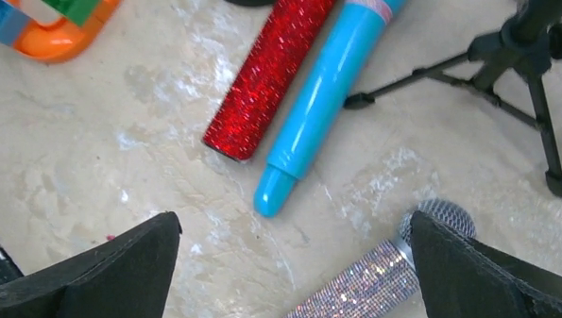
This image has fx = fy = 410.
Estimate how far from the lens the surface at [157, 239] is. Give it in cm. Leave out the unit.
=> 12.5
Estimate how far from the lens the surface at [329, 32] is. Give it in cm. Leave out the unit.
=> 32.6
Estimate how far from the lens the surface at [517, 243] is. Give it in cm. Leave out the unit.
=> 28.0
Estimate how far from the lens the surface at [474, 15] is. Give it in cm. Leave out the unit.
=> 31.4
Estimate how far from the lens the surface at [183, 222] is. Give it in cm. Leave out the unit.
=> 32.9
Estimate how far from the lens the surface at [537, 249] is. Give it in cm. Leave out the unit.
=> 27.7
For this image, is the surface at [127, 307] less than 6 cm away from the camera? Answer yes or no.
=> No.
